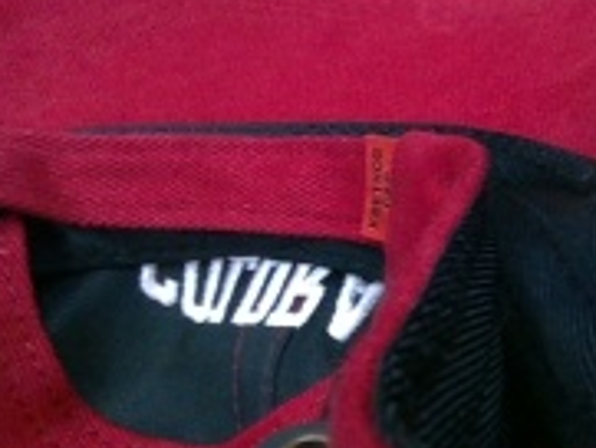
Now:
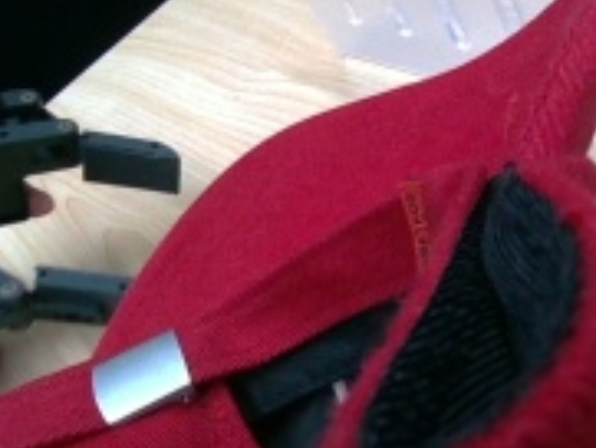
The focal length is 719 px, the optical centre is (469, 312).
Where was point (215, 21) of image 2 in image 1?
out of view
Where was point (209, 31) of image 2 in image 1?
out of view
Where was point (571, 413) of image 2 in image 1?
on the gripper
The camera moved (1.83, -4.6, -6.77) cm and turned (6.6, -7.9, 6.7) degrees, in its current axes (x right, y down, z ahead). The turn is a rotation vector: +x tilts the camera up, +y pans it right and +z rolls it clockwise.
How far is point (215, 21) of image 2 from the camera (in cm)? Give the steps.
In image 1: out of view, so can't triangulate
Depth ≈ 47.8 cm
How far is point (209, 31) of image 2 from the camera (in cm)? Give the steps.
In image 1: out of view, so can't triangulate
Depth ≈ 47.3 cm
